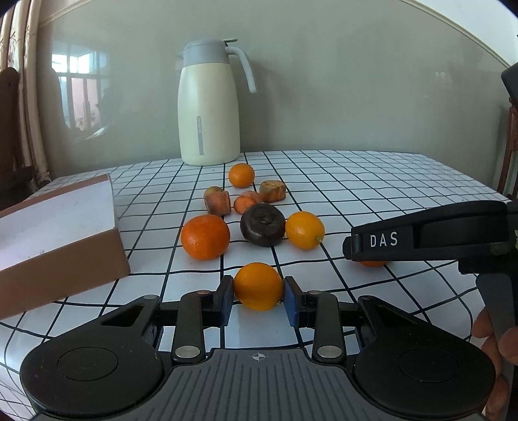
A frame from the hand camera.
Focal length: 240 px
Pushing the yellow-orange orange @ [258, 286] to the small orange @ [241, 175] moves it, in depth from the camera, farther
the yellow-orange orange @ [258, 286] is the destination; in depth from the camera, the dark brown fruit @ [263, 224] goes closer
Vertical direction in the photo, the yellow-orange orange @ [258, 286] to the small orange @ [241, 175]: up.
